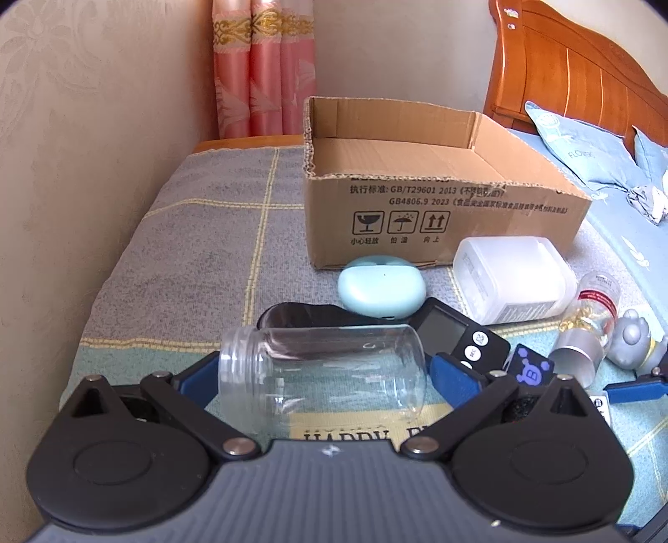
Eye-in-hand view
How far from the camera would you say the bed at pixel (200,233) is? About 10.0 inches.
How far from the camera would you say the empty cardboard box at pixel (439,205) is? About 7.7 inches.
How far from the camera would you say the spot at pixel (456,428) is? About 2.5 inches.
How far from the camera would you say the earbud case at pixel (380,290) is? About 7.7 inches.
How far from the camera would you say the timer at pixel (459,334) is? About 7.4 inches.
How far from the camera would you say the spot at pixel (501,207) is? About 7.9 inches.
